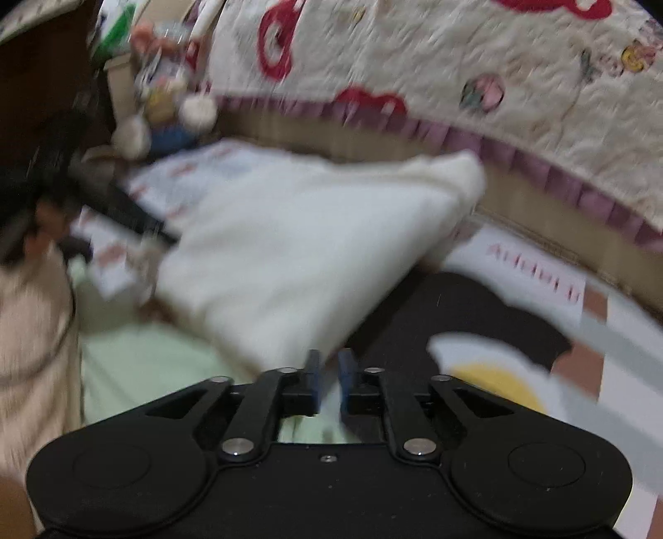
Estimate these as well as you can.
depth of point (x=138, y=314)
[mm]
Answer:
Approximately 312 mm.
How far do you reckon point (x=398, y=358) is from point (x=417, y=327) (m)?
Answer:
Approximately 0.043 m.
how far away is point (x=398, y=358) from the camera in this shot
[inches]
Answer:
Approximately 10.7 in.
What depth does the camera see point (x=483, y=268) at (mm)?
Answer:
Approximately 368 mm.
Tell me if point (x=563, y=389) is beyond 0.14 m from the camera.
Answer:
Yes.
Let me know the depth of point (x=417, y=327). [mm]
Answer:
Approximately 298 mm.
